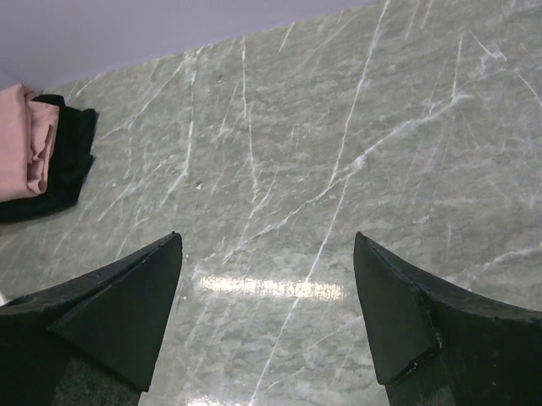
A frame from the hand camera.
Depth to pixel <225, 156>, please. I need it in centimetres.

49.5 cm

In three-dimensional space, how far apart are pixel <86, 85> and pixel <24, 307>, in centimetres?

78.8 cm

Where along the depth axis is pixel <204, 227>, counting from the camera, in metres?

0.463 m

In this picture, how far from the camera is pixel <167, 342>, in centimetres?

42.0 cm

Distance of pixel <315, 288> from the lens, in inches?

14.8 in

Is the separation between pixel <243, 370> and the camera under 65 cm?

yep

